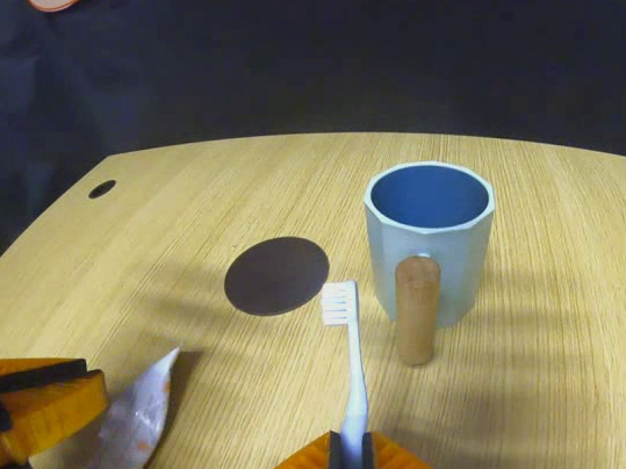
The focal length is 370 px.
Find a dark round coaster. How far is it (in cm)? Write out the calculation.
Location: (275, 275)
Opposite edges: (224, 293), (328, 259)
Size in the image = sqrt((328 - 224)**2 + (293 - 259)**2) = 109 px
True size ~ 10.4 cm
Depth = focal length * true size / size in the image = 370 * 10.4 / 109 = 35.3 cm
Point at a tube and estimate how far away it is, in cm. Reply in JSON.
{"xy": [131, 435], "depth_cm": 22.3}
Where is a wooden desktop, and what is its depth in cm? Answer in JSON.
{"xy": [620, 399], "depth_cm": 20.5}
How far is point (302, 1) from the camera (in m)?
0.326
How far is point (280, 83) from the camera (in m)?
0.459
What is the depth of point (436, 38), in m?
0.348
